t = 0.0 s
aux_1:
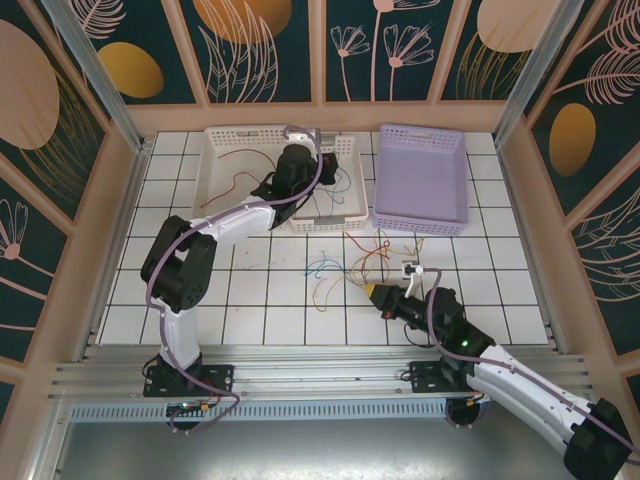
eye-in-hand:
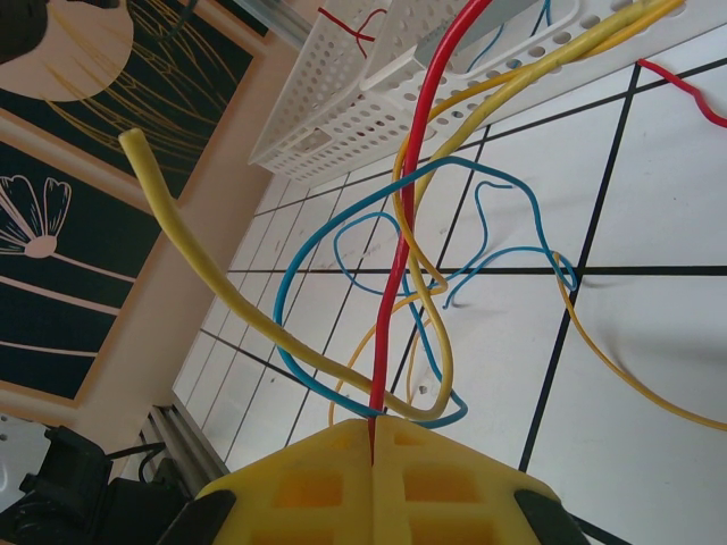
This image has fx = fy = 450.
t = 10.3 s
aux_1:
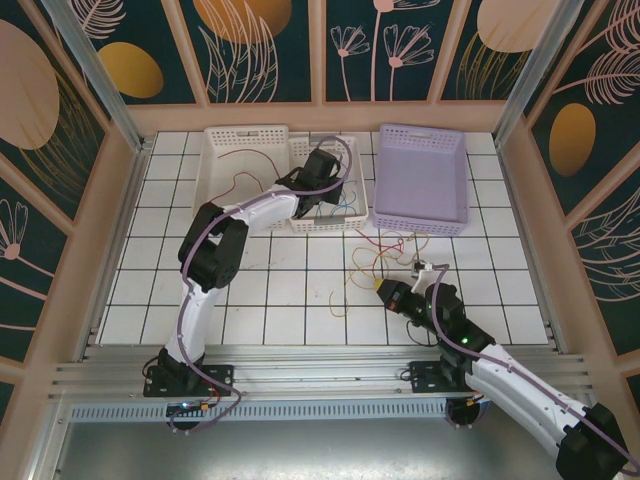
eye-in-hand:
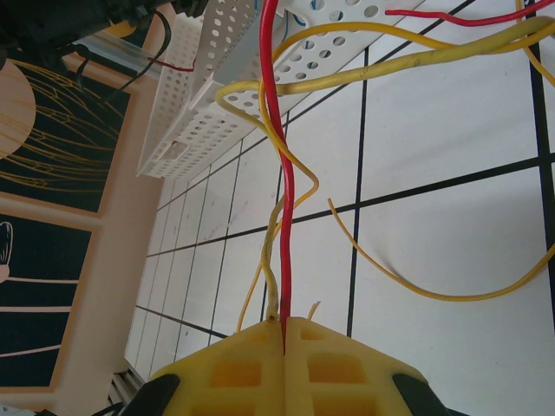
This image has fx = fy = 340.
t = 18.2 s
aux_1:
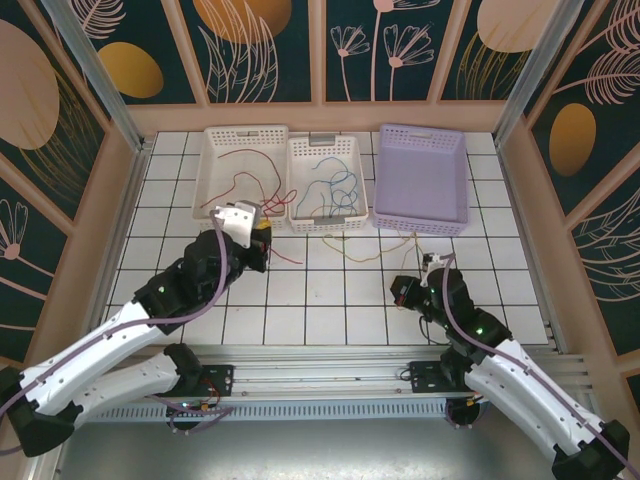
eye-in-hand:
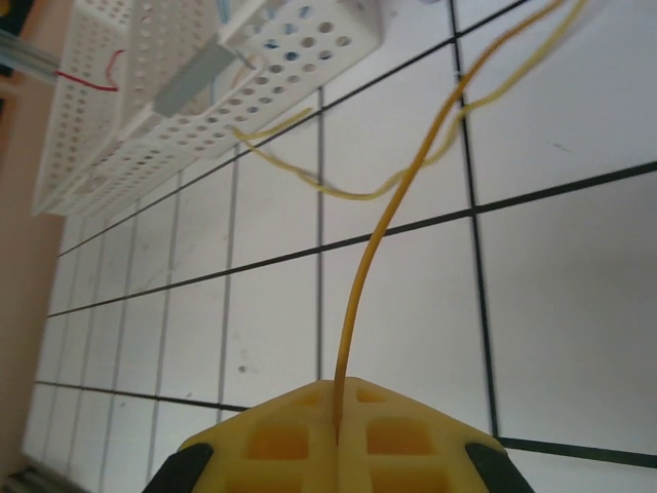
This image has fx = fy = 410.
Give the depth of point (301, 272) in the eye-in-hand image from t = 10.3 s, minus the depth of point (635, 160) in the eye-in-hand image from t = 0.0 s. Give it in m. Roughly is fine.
0.04

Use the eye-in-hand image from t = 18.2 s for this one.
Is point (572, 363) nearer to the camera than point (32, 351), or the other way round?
point (572, 363)

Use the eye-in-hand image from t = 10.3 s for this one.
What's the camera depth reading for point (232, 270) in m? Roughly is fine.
0.34

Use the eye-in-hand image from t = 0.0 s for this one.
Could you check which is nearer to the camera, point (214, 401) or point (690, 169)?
point (690, 169)

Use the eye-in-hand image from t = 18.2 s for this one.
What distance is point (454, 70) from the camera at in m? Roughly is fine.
0.21

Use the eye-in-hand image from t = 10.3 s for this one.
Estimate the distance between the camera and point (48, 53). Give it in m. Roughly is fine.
0.22

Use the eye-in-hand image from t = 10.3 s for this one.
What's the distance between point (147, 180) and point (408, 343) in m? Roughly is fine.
0.77

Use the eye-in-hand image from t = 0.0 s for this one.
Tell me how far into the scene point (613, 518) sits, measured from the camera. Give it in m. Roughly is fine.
0.15

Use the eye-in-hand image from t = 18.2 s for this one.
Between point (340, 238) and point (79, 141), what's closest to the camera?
point (340, 238)

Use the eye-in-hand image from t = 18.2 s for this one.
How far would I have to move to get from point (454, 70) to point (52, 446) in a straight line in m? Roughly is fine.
0.62

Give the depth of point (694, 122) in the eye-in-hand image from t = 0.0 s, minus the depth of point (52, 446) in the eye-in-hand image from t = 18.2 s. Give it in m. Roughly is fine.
-0.32

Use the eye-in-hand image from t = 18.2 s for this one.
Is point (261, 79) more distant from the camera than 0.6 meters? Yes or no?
no

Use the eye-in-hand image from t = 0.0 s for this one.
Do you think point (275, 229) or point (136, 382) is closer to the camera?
point (275, 229)

